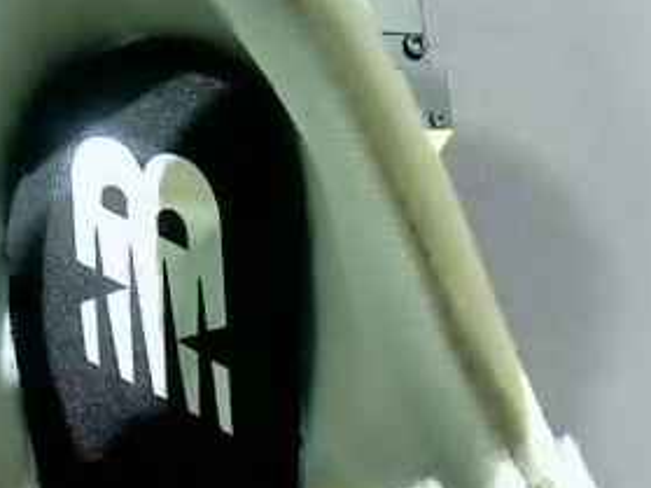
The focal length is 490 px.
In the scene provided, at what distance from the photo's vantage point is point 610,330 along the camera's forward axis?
15.0 cm

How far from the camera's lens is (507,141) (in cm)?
15.2

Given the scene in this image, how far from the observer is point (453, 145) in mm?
148

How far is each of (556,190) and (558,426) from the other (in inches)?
3.00

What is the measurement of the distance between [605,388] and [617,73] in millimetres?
120

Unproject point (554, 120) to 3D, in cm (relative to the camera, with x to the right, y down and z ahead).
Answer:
(8.0, -4.5, 15.7)

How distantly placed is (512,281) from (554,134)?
0.180 feet

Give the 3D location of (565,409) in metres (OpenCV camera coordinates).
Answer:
(0.082, 0.050, 0.144)

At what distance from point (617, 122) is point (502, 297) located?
8.9 cm

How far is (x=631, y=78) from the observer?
6.64 inches

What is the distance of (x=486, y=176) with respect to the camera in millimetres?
149

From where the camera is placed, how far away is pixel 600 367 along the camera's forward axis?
14.8 cm

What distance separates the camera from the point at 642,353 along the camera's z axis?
15.2 cm

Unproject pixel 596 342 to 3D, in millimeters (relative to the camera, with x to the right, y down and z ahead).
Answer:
(94, 29, 149)

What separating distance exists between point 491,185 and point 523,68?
0.049 m

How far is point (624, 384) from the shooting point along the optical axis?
149mm

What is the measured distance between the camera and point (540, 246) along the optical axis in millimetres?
149

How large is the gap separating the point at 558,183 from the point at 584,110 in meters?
0.034
